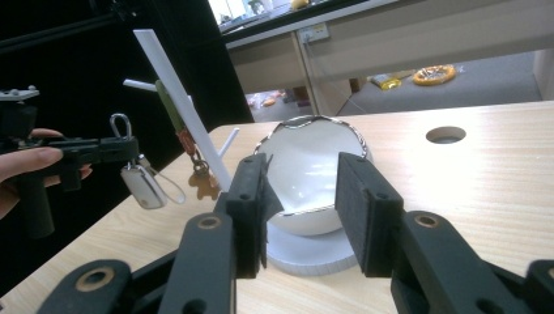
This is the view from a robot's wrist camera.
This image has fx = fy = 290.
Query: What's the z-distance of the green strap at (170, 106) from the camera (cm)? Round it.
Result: 34 centimetres
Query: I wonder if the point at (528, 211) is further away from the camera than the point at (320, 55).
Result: no
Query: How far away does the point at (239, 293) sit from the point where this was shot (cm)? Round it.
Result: 29 centimetres
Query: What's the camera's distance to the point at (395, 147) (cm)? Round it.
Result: 42 centimetres
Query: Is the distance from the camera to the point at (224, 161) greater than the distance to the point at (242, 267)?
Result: yes
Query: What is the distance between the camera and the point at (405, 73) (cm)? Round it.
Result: 230 centimetres
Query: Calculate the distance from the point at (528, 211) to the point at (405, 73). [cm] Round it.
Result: 231 centimetres
